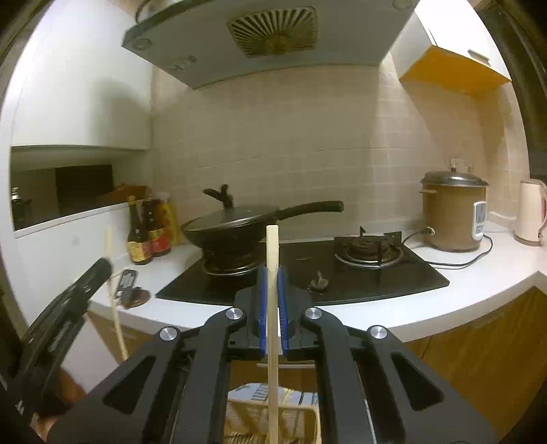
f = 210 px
The surface at (136, 115) and the surface at (445, 288) are 130.4 cm apart.
The surface at (386, 80) is more remote from the camera than the surface at (445, 288) by 34.8 cm.
When the surface at (125, 316) and the surface at (189, 133) are compared by camera distance, the farther is the surface at (189, 133).
The estimated depth of the surface at (370, 314) from the camera is 33.0 cm.
